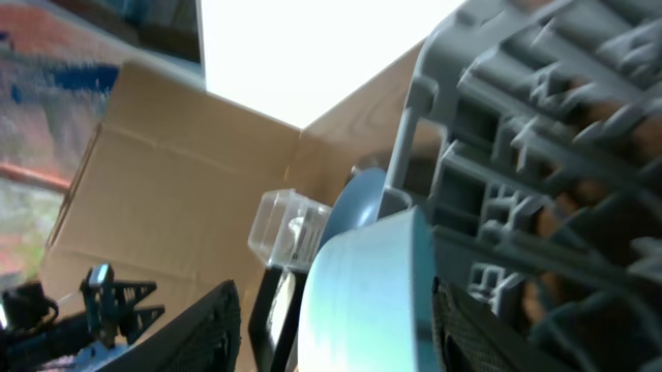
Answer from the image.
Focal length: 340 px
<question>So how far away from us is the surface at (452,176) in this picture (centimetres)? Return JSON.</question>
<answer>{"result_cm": 26.1}</answer>
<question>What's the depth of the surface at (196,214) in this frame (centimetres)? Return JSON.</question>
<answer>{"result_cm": 108.8}</answer>
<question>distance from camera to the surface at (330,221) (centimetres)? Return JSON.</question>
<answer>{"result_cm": 48.4}</answer>
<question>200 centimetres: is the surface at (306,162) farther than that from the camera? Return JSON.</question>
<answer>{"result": false}</answer>
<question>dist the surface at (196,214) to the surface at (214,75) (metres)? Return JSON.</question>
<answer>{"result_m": 0.440}</answer>
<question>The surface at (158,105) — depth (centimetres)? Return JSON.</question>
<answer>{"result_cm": 106.3}</answer>
